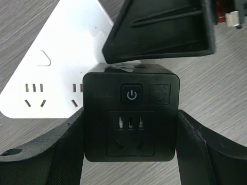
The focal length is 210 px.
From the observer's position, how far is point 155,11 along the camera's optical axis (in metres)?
0.13

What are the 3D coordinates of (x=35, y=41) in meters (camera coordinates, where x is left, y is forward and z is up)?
(0.076, 0.186, 0.045)

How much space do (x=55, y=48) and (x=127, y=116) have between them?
0.327 feet

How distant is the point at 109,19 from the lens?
17.9 cm

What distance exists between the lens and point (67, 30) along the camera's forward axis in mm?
181

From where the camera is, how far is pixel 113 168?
9.24 inches

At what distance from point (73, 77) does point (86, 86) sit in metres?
0.07

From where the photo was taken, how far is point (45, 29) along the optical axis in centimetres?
18.3

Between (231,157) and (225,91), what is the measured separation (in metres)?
0.17

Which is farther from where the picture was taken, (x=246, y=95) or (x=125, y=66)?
(x=246, y=95)

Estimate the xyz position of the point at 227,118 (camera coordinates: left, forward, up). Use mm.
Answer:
(-111, 217, -27)

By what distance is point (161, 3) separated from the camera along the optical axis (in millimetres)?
123

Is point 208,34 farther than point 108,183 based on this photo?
No

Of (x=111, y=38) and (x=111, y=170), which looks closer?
(x=111, y=38)

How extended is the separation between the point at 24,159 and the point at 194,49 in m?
0.10

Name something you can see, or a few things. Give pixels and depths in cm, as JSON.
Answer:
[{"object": "white triangular socket", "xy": [55, 73], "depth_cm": 19.1}, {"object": "black cube plug", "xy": [130, 119], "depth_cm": 12.6}]

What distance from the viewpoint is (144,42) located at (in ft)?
0.46

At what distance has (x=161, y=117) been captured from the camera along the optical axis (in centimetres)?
12.5
